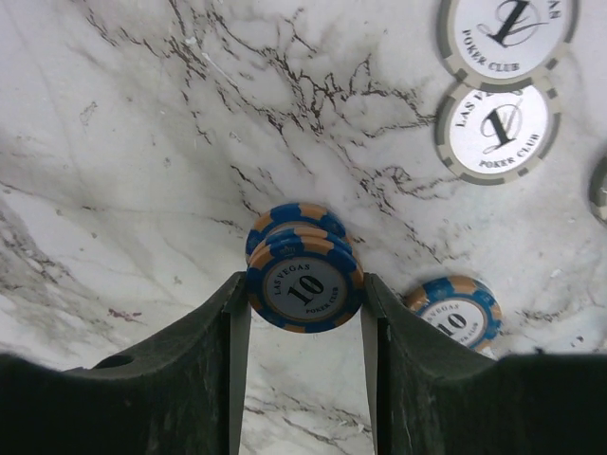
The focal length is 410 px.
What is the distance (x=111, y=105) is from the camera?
14.1 cm

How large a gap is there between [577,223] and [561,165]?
2.5cm

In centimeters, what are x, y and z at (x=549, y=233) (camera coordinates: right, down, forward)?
(9.3, 0.2, 15.0)

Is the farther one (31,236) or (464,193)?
(31,236)

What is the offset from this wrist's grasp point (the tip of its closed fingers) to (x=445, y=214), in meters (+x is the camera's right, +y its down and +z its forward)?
(0.050, -0.024, 0.001)

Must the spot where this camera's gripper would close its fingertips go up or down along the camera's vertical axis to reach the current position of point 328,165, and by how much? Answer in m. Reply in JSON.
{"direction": "up", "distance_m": 0.041}

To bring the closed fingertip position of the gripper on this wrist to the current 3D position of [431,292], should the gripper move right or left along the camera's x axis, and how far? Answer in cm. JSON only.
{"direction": "right", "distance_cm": 4.8}

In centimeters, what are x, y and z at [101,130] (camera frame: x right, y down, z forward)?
(-6.9, -3.4, 14.5)

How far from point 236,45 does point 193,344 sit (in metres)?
0.092

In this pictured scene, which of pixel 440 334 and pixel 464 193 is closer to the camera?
pixel 440 334

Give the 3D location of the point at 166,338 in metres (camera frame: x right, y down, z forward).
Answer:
(-0.029, 0.024, 0.089)

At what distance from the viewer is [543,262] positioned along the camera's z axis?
0.156 meters

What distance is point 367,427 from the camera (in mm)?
208

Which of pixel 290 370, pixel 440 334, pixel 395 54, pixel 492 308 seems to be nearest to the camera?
pixel 440 334

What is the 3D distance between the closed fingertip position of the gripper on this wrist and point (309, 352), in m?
0.052

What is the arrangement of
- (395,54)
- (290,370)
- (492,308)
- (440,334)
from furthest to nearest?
1. (290,370)
2. (492,308)
3. (395,54)
4. (440,334)

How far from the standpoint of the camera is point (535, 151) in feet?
0.440

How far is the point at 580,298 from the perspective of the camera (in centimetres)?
16.3

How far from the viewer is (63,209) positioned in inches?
6.34

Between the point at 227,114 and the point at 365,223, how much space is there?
0.063 metres

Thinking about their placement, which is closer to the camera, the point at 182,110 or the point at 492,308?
the point at 182,110

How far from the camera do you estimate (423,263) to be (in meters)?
0.160

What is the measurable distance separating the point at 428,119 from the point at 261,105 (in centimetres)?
5.5

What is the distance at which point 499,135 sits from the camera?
0.133 m

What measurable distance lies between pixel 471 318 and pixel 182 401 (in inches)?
5.17

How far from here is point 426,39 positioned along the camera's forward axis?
12.4cm

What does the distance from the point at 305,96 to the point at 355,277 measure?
0.061 metres
